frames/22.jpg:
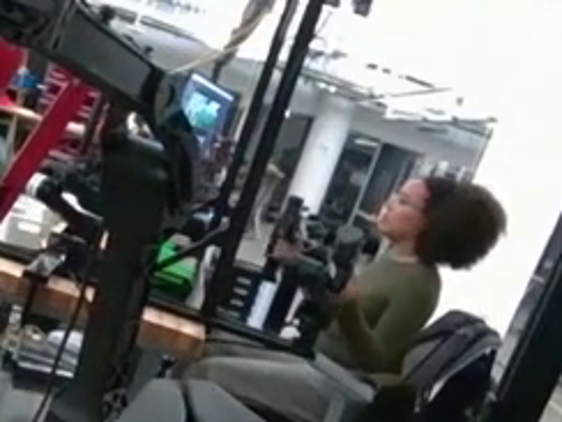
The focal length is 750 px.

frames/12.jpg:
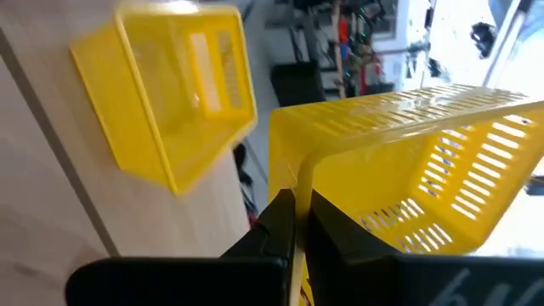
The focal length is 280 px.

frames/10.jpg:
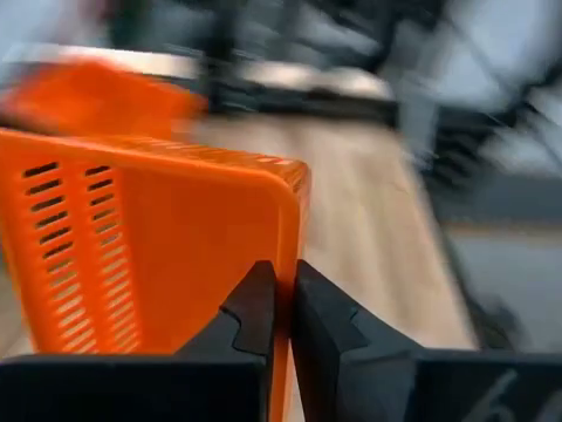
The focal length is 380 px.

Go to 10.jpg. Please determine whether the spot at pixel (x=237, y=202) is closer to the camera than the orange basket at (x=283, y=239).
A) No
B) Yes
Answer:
A)
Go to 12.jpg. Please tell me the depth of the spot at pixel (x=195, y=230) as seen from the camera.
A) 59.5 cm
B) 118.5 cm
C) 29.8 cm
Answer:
C)
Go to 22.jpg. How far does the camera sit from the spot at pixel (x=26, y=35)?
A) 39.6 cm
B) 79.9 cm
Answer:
A)
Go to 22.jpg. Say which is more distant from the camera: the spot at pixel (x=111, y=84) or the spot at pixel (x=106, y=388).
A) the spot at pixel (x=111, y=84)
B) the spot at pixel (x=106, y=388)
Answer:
B)
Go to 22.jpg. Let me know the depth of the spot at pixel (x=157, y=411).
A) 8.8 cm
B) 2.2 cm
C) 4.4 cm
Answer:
A)
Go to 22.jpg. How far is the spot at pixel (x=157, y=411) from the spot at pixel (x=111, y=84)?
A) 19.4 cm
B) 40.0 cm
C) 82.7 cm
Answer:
B)
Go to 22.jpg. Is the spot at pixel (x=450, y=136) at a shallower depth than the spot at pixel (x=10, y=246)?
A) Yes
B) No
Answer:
B)
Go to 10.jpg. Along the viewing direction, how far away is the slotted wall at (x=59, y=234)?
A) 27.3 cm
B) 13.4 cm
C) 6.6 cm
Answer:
B)
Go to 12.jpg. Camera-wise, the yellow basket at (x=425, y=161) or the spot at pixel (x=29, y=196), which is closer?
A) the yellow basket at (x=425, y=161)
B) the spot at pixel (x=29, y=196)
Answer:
A)
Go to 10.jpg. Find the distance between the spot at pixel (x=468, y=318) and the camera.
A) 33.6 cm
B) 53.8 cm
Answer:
B)
